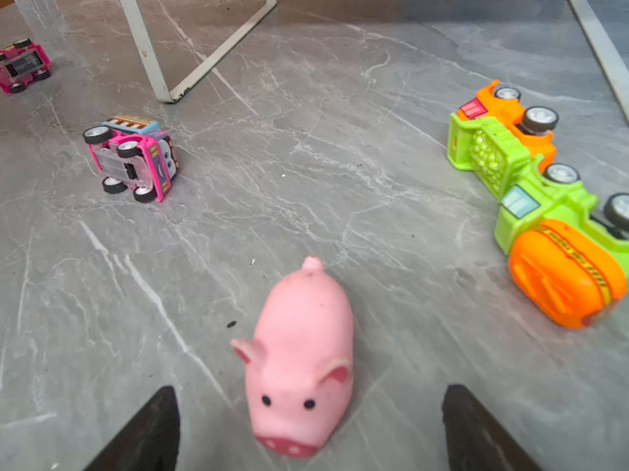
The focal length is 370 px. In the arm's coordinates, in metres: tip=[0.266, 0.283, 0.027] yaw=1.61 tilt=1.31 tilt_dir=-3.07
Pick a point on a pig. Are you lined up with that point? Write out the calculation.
Pig: pixel (302, 358)
Going straight down, the gripper lands at: (306, 403)
Offset right in the picture ≈ 0.000 m
Offset up in the picture ≈ 0.009 m
Picture right, in the arm's axes = (cos(yaw), sin(yaw)) = (cos(1.61), sin(1.61)) = (-0.039, 0.999)
Picture up, in the arm's axes = (-sin(yaw), cos(yaw)) = (-0.999, -0.039)
Move = offset right · picture right + offset up · picture up = 0.000 · (-0.039, 0.999) + 0.009 · (-0.999, -0.039) = (-0.009, 0.000) m
Target = tip + move = (0.266, 0.283) + (-0.009, 0.000) = (0.257, 0.283) m
Length of the move = √((-0.009)² + 0.000²) = 0.009 m
Lined up (within 0.02 m)? 0.009 < 0.02, so yes
